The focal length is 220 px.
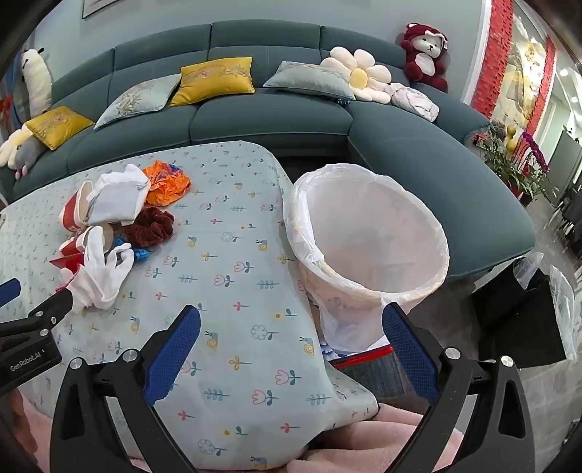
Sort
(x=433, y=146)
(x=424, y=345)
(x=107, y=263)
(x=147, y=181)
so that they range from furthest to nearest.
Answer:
(x=433, y=146) > (x=147, y=181) > (x=107, y=263) > (x=424, y=345)

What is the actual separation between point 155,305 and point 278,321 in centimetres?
14.4

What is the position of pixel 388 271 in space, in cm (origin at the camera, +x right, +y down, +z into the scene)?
(19.6, 5.5, 42.9)

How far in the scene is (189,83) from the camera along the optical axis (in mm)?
825

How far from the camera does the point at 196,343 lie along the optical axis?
0.656 ft

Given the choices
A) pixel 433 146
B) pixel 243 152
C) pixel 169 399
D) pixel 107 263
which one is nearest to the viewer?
pixel 169 399

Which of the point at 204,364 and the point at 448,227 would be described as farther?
the point at 448,227

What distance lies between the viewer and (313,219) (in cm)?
40.1

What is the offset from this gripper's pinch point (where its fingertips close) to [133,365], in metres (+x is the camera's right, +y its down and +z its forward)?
(-0.058, 0.007, -0.072)

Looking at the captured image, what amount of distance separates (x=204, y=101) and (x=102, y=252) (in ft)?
3.210

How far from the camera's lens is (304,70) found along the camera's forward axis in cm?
85.8

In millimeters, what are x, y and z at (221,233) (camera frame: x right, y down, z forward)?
(-97, -16, 298)

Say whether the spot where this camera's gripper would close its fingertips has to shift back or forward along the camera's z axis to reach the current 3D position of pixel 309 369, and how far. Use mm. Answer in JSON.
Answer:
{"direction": "forward", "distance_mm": 66}

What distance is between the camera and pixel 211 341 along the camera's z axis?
8.04 inches

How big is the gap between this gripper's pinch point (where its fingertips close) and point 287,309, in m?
0.110

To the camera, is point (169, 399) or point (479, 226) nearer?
point (169, 399)

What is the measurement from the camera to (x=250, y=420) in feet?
0.515

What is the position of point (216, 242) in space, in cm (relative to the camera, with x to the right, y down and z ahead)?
(-10.0, -0.4, 28.8)

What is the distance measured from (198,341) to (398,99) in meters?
1.550

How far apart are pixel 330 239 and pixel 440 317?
625 mm

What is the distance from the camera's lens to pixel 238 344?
20.6 centimetres

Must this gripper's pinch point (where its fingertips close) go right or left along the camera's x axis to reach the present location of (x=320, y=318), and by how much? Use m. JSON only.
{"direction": "right", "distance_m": 0.034}

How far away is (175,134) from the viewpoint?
749 mm

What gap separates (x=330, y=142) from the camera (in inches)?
36.12

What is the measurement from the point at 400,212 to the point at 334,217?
130 mm

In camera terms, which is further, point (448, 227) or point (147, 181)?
point (448, 227)

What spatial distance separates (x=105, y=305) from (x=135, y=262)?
79 millimetres
